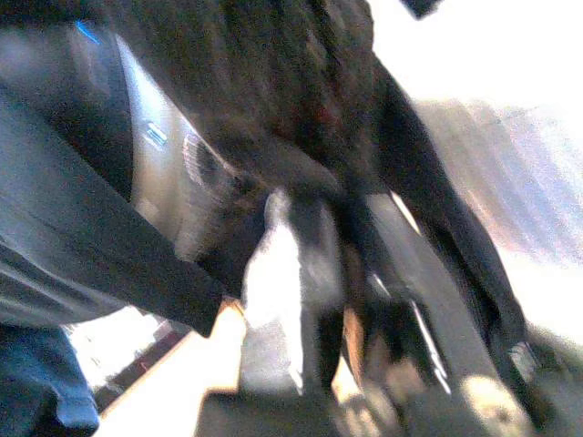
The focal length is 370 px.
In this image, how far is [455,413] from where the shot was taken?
0.182 feet

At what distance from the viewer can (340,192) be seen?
0.223 ft

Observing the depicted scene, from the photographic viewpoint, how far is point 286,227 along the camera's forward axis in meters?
0.064

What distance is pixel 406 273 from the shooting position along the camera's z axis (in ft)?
0.190

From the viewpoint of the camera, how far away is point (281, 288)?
5.8cm

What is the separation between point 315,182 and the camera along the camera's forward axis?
67mm
